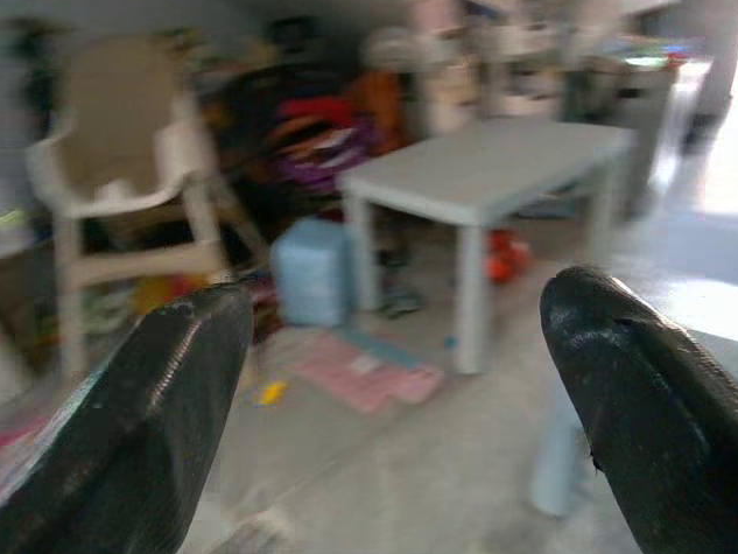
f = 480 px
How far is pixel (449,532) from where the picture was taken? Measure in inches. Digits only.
34.3

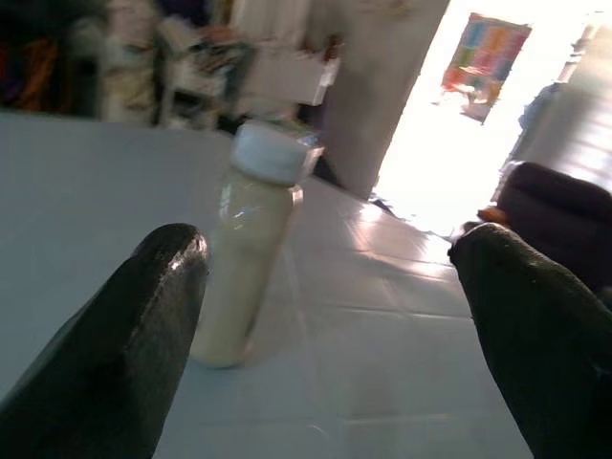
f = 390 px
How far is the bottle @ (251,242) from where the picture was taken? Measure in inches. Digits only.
7.9

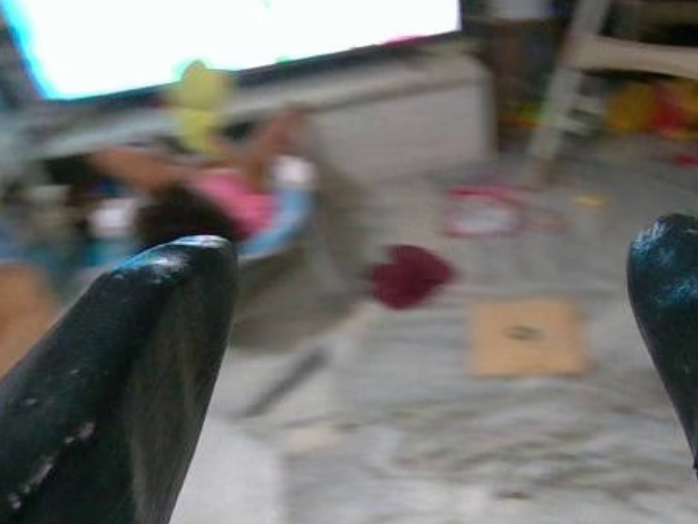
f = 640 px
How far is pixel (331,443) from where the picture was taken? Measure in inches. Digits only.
42.7

